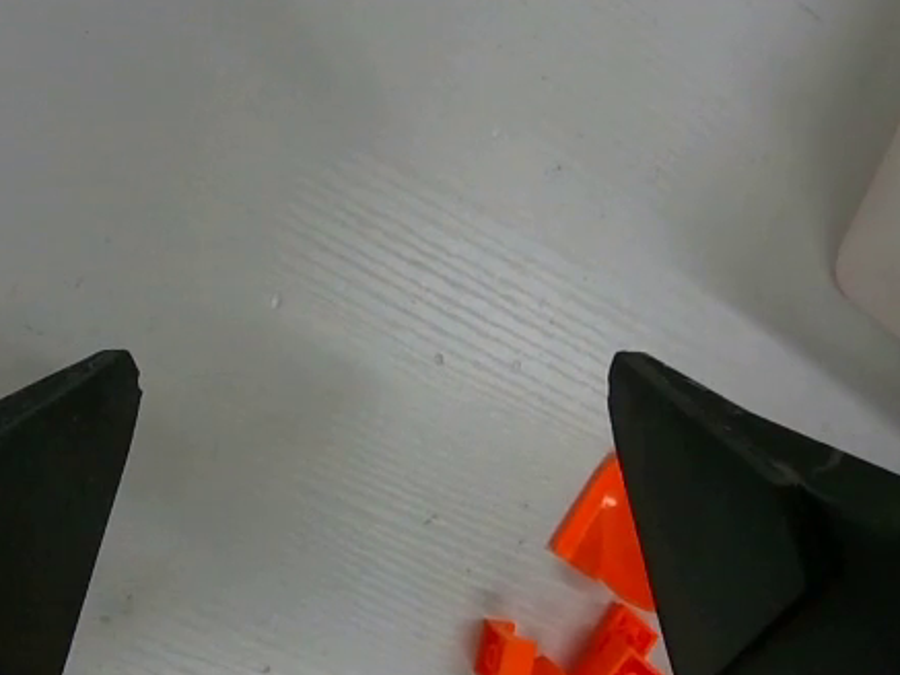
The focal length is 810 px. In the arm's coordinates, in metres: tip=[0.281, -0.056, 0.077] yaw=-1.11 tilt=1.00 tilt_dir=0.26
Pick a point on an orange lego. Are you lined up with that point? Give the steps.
Orange lego: at (503, 665)
Spot straight below the gripper: (312, 363)
Offset right in the image ≈ 0.051 m
Offset up in the image ≈ -0.082 m
Image right, in the arm's axes = (cos(yaw), sin(yaw)) = (cos(-1.11), sin(-1.11)) = (0.445, -0.896)
Image up, in the arm's axes = (-sin(yaw), cos(yaw)) = (0.896, 0.445)
Move = offset right × image right + offset up × image up = 0.051 × (0.445, -0.896) + (-0.082) × (0.896, 0.445) = (-0.051, -0.082) m
Target = tip + move = (0.281, -0.056) + (-0.051, -0.082) = (0.230, -0.138) m
Distance to move = √((-0.051)² + (-0.082)²) = 0.097 m
Lined up (within 0.02 m)? 0.097 ≥ 0.02, so no
